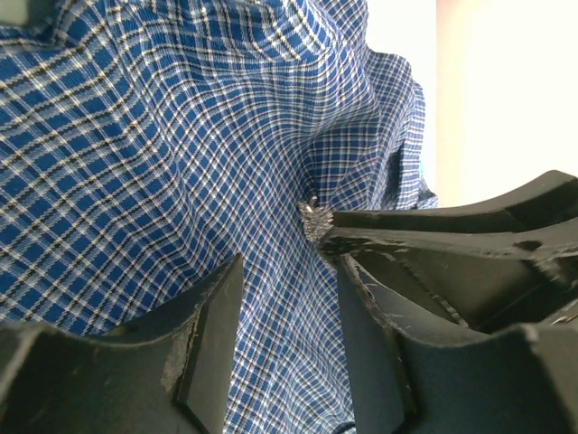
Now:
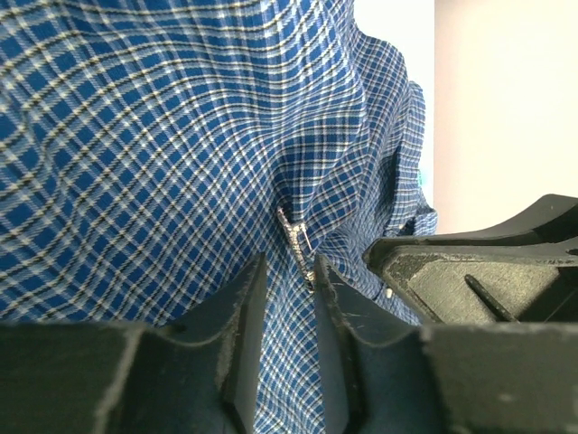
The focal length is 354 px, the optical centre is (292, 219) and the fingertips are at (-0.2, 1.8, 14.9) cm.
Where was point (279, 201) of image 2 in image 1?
[308, 193]
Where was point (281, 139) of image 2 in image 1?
[313, 143]
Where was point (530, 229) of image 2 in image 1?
[502, 207]
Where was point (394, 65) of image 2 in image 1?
[401, 74]
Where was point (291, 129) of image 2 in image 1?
[321, 134]
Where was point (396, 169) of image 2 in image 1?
[400, 164]
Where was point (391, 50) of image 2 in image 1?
[398, 61]
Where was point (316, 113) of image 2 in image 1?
[343, 123]
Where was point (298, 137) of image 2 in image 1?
[327, 142]
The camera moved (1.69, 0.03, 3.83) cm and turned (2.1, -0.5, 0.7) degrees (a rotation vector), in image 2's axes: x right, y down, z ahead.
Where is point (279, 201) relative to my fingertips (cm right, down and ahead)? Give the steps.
In image 1: (308, 193)
Lens distortion: small
Corrected for the turn = (308, 193) rotated by (-2.1, 0.5, -0.7) degrees = (311, 206)
Disparity in x = 311 - 279 = 32 px
Pixels from centre = 311 - 292 = 19 px
Depth = (focal length × move right - pixels from centre × move ahead) / disparity = (354 × 1.69 - 19 × 3.83) / 32 = (598.26 - 72.77) / 32 = 525.49 / 32 = 16.4 cm
Right of the camera = (x - centre x) × depth / focal length = (279 - 292) × 16.4 / 354 = -0.6 cm
Down from the camera = (y - centre y) × depth / focal length = (201 - 219) × 16.4 / 354 = -0.8 cm
From the fingertips = (right, down, depth) - fingertips = (-0.6, -0.8, 16.4) - (-0.2, 1.8, 14.9) = (-0.4, -2.6, 1.5) cm
Between the fingers? no
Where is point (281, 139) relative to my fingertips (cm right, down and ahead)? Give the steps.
In image 1: (313, 143)
Lens distortion: small
Corrected for the turn = (313, 143) rotated by (-2.1, 0.5, -0.7) degrees = (315, 156)
Disparity in x = 315 - 281 = 34 px
Pixels from centre = 315 - 292 = 23 px
Depth = (focal length × move right - pixels from centre × move ahead) / disparity = (354 × 1.69 - 23 × 3.83) / 34 = (598.26 - 88.09) / 34 = 510.17 / 34 = 15.0 cm
Right of the camera = (x - centre x) × depth / focal length = (281 - 292) × 15.0 / 354 = -0.5 cm
Down from the camera = (y - centre y) × depth / focal length = (139 - 219) × 15.0 / 354 = -3.4 cm
From the fingertips = (right, down, depth) - fingertips = (-0.5, -3.4, 15.0) - (-0.2, 1.8, 14.9) = (-0.3, -5.2, 0.1) cm
Between the fingers? no
